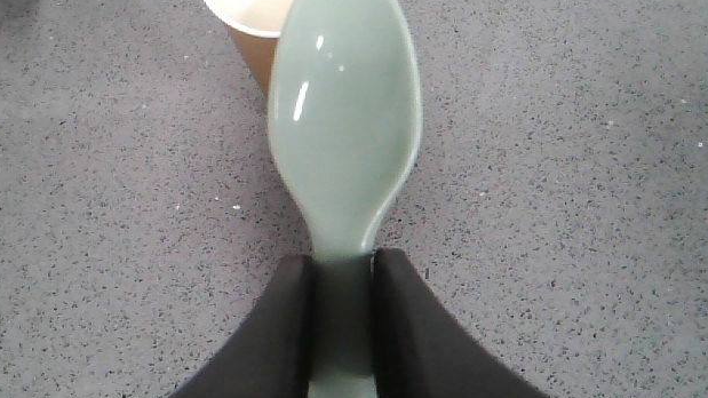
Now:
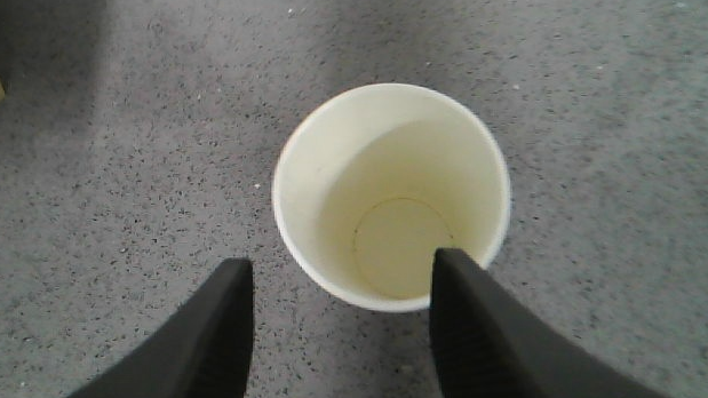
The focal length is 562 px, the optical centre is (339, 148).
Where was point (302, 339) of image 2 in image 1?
[228, 160]
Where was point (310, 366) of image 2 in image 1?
[236, 178]
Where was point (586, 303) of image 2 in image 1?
[446, 114]
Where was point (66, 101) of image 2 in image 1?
[13, 4]
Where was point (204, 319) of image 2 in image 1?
on the gripper
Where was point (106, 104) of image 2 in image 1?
[50, 4]
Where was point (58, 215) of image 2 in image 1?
[10, 90]
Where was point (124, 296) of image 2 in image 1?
[73, 145]
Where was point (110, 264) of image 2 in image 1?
[59, 123]
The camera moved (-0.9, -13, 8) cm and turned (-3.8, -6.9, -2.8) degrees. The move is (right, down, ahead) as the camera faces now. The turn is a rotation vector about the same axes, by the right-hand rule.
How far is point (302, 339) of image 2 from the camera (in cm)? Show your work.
In image 1: (228, 160)
Lens distortion: small
Without the rotation = (228, 160) rotated by (3.8, 6.9, 2.8) degrees = (297, 119)
Parallax in y = 119 - 339 = -220 px
Pixels from centre = 119 - 148 = -29 px
Depth = (focal length * move down - pixels from centre * move ahead) / parallax = (562 * (-13) - (-29) * 8) / (-220) = (-7306 - (-232)) / (-220) = -7074 / (-220) = 32.2 cm
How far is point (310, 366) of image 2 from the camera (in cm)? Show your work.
In image 1: (236, 178)
Lens distortion: small
Without the rotation = (236, 178) rotated by (3.8, 6.9, 2.8) degrees = (304, 137)
Parallax in y = 137 - 366 = -229 px
Pixels from centre = 137 - 148 = -11 px
Depth = (focal length * move down - pixels from centre * move ahead) / parallax = (562 * (-13) - (-11) * 8) / (-229) = (-7306 - (-88)) / (-229) = -7218 / (-229) = 31.5 cm
